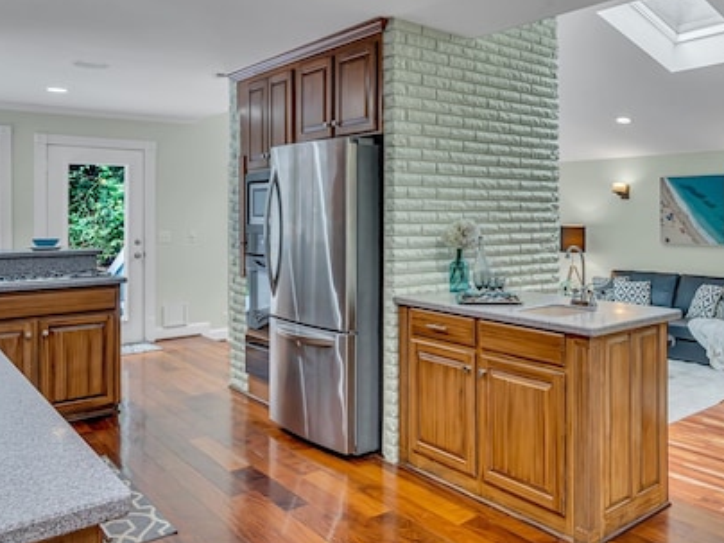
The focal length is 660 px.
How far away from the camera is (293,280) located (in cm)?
399

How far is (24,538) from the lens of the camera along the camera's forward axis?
3.47 feet

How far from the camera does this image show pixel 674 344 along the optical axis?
645 centimetres

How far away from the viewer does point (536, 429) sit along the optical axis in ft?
9.30

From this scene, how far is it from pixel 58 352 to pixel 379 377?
2.05m

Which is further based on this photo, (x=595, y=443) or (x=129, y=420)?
(x=129, y=420)

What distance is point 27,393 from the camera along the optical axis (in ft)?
5.87

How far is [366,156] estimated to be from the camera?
3593 millimetres

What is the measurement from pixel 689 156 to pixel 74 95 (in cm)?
613

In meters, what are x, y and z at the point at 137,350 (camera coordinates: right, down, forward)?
(-2.15, 0.75, 6.67)

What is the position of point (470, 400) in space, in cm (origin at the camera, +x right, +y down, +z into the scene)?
(52, 61, 317)

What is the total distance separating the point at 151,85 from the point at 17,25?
1560 mm

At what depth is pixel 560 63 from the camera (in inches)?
228

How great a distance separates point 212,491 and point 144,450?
0.78 metres

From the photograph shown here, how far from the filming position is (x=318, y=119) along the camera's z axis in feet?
13.3

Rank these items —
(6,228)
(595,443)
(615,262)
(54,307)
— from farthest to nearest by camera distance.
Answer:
(615,262) → (6,228) → (54,307) → (595,443)

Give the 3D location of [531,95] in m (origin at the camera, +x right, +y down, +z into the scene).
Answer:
(1.09, -1.13, 4.15)

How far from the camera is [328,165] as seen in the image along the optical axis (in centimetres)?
364

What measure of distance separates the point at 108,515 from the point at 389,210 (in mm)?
2624

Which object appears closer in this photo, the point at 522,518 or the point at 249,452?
the point at 522,518

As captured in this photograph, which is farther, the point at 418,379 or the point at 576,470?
the point at 418,379

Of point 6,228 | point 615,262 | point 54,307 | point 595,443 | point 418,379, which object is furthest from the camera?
point 615,262

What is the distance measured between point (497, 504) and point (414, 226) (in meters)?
1.47
